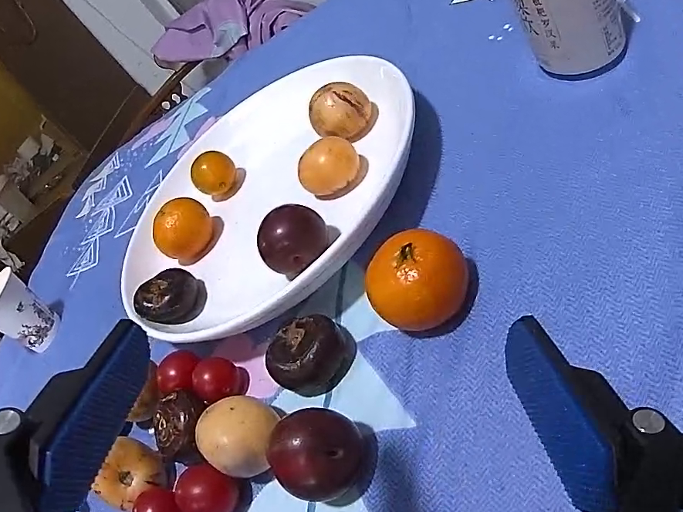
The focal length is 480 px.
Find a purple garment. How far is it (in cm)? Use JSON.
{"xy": [234, 20], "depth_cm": 110.2}
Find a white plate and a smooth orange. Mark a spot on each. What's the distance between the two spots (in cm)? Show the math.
White plate: pixel (264, 135), depth ≈ 41.1 cm
Smooth orange: pixel (418, 271), depth ≈ 19.0 cm
Difference across the image ≈ 12.4 cm
Depth difference = 41.1 - 19.0 = 22.1 cm
Total distance = sqrt(difference across the image^2 + depth difference^2) = sqrt(12.4^2 + 22.1^2) = 25.3 cm
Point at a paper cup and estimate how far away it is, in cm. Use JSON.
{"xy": [11, 308], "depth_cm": 40.4}
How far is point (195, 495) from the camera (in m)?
0.180
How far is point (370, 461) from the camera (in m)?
0.175
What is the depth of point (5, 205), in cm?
124.9
